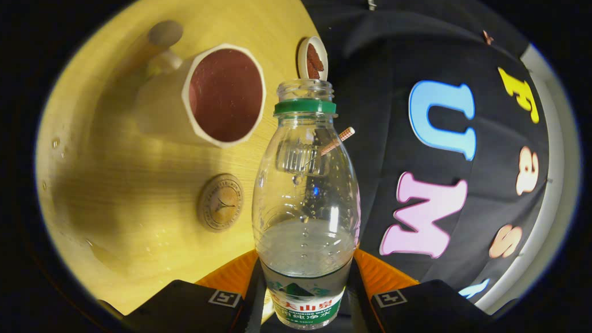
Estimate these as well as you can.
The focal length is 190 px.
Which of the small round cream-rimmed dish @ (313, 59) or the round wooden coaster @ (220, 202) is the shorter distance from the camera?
round wooden coaster
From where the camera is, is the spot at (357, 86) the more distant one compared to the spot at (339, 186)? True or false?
true
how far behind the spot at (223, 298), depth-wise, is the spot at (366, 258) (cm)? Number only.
4.6
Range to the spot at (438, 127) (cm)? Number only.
50.0
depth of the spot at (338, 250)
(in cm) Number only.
8.9
